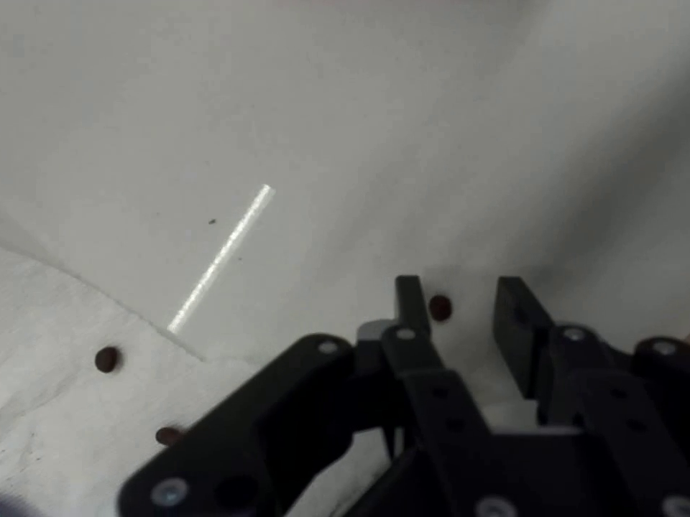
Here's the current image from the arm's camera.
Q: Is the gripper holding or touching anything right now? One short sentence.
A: No, the jaws are open and don't appear to be gripping anything.
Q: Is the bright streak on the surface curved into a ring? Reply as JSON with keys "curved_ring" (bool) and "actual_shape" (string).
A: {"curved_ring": false, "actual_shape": "straight line"}
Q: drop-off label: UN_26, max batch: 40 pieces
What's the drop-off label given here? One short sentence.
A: The drop-off label is UN_26.
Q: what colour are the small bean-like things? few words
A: Dark brown
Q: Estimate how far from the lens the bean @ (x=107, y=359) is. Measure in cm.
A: It's roughly 19.0 cm from the lens.
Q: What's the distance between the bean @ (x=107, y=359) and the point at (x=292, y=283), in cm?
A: The distance is about 7.2 cm.
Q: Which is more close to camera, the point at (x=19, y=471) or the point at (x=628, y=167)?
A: The point at (x=628, y=167), by the look of it.
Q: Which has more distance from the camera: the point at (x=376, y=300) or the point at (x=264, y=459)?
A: My answer is the point at (x=376, y=300).
